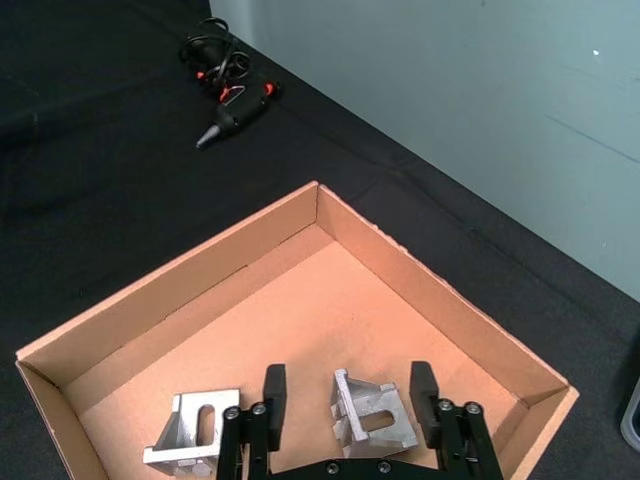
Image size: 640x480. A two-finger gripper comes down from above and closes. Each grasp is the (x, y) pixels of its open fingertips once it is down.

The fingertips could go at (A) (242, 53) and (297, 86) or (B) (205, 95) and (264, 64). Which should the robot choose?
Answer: B

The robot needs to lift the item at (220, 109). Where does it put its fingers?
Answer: [[205, 106], [263, 68]]

